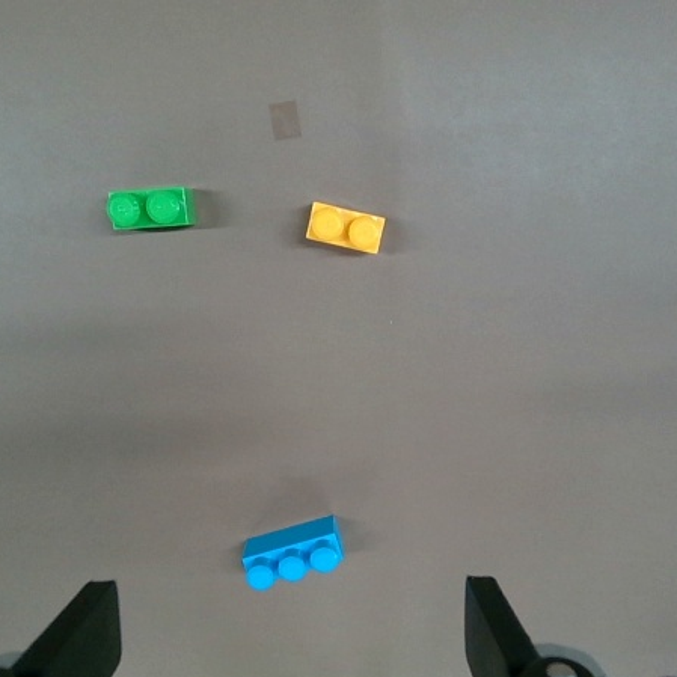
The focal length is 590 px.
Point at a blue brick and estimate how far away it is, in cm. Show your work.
Location: (285, 554)
Opposite edges: (245, 567), (341, 540)
Size in pixels = √((341 − 245)² + (567 − 540)²) = 100 px
Real size ≈ 9.7 cm
Depth = focal length × real size / size in pixels = 590 × 9.7 / 100 = 57.2 cm
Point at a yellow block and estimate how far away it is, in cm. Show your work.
Location: (343, 226)
Opposite edges: (309, 219), (381, 236)
Size in pixels = √((381 − 309)² + (236 − 219)²) = 74 px
Real size ≈ 6.1 cm
Depth = focal length × real size / size in pixels = 590 × 6.1 / 74 = 48.6 cm
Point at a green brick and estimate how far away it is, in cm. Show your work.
Location: (131, 207)
Opposite edges: (107, 211), (194, 206)
Size in pixels = √((194 − 107)² + (211 − 206)²) = 87 px
Real size ≈ 6.9 cm
Depth = focal length × real size / size in pixels = 590 × 6.9 / 87 = 46.8 cm
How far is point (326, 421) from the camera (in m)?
0.570
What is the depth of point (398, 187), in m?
0.519
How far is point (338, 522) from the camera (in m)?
0.598
